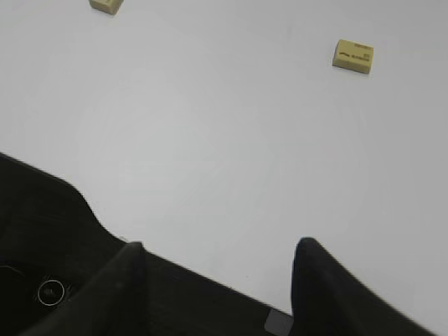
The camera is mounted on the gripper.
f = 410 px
Q: How far does the eraser at (353, 56) extend at its longest?
A: Approximately 3.3 cm
Q: how wide the eraser at (353, 56) is?
A: Approximately 2.3 cm
Q: How far is the eraser at (353, 56) from me, looking through this camera?
A: Approximately 36.1 cm
